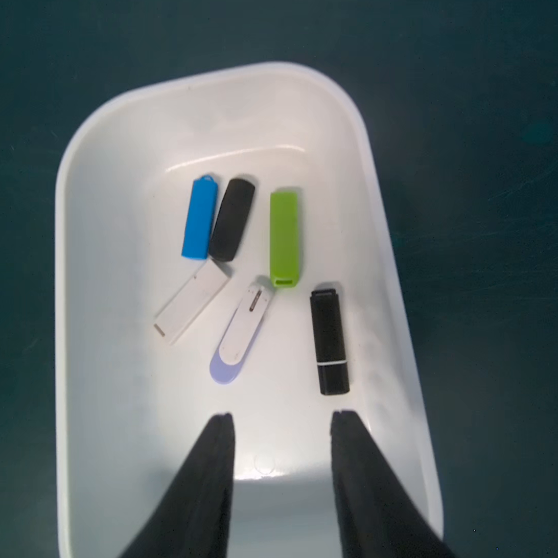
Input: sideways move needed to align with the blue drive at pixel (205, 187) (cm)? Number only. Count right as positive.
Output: -4.9
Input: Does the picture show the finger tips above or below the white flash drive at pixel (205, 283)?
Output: below
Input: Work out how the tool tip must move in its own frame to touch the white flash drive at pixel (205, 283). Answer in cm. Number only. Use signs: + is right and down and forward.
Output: [-4.7, 3.5, 13.3]
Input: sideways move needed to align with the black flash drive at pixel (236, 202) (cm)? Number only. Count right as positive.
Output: -2.8
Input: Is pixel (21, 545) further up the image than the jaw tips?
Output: no
